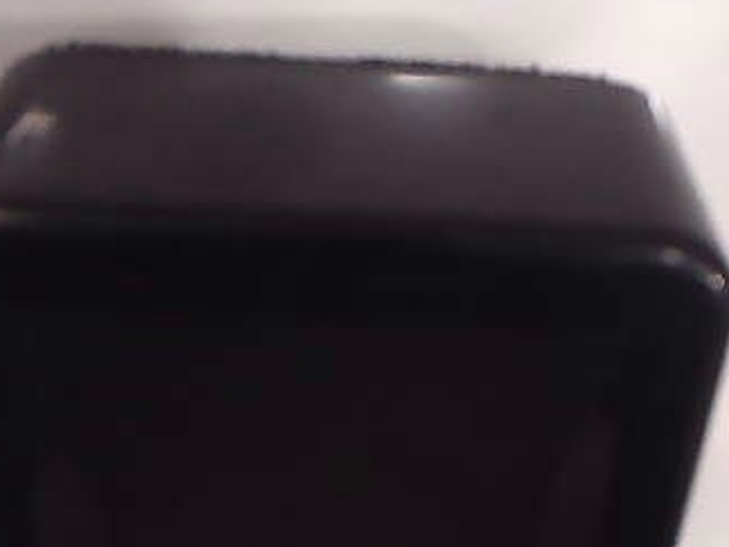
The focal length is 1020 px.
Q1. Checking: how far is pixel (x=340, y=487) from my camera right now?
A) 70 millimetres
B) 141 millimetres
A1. A

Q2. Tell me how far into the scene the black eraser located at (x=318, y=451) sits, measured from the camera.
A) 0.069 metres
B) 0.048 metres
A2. A

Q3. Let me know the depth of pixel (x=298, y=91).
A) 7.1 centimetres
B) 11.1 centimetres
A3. A

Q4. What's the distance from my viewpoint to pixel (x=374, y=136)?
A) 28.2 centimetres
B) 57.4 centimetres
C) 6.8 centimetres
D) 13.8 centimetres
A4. C

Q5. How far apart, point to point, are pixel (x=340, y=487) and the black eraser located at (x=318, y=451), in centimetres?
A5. 0.3 centimetres

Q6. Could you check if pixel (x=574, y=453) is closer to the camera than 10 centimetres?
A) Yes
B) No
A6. A

